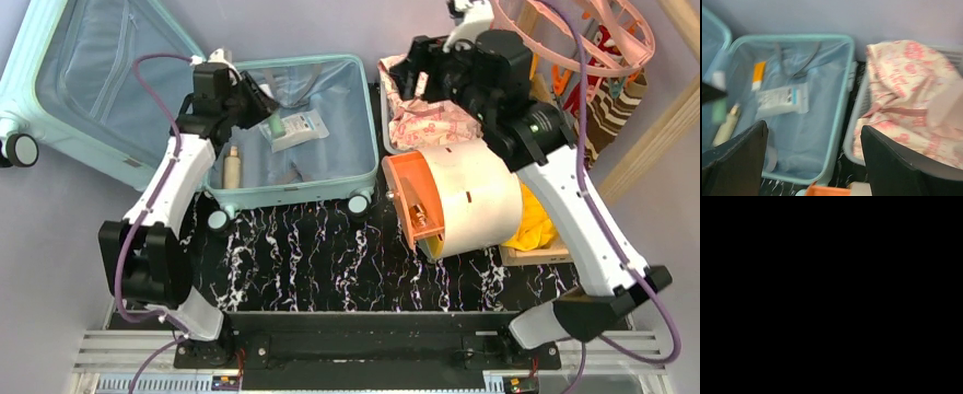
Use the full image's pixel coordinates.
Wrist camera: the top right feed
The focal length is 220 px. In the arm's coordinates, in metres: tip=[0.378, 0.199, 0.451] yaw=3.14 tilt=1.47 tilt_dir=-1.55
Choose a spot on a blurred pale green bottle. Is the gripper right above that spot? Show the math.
Blurred pale green bottle: at (719, 112)
Where the gripper would land: (851, 192)
Offset right in the picture ≈ -0.278 m
Offset up in the picture ≈ 0.190 m
Picture right, in the arm's axes = (cos(yaw), sin(yaw)) = (cos(3.14), sin(3.14)) = (-1.000, 0.002)
Picture up, in the arm's axes = (-sin(yaw), cos(yaw)) = (-0.002, -1.000)
Move = offset right × picture right + offset up × picture up = -0.278 × (-1.000, 0.002) + 0.190 × (-0.002, -1.000) = (0.278, -0.191) m
Goal = tip + move = (0.378, 0.199) + (0.278, -0.191) = (0.656, 0.008) m
Length of the move = √(0.278² + (-0.191)²) = 0.337 m
Lined up (within 0.02 m)? 0.337 ≥ 0.02, so no
